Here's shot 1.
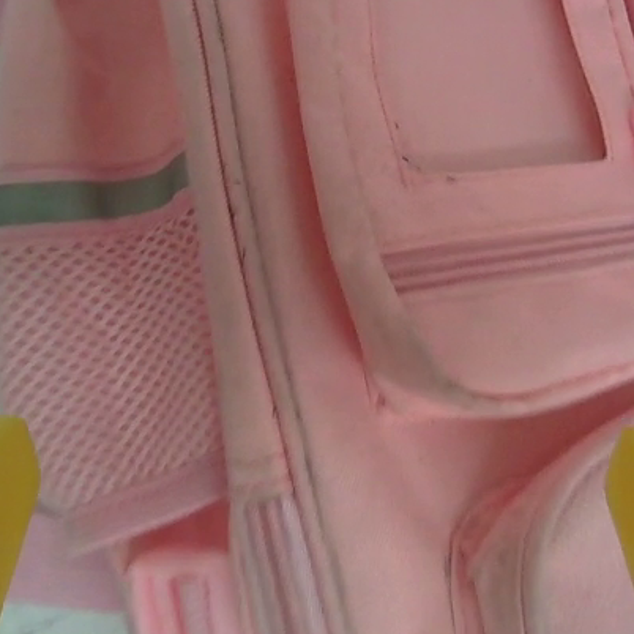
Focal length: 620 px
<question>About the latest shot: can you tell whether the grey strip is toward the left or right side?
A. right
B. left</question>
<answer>B.</answer>
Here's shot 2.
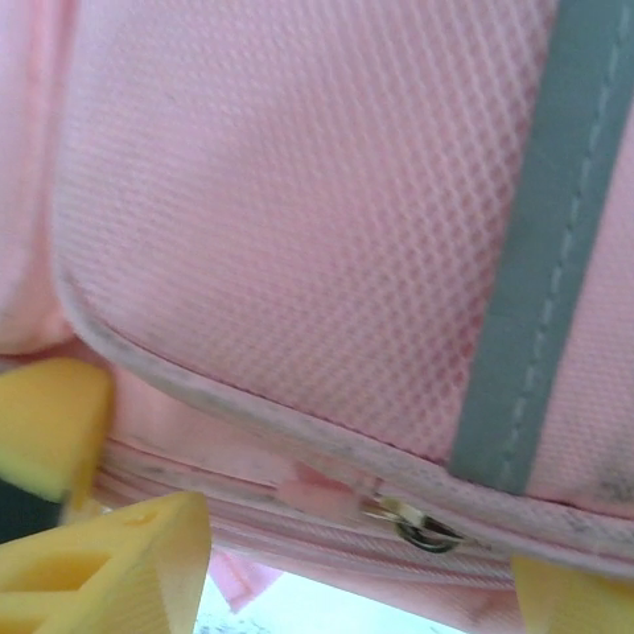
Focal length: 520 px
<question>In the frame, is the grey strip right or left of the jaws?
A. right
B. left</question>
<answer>A.</answer>
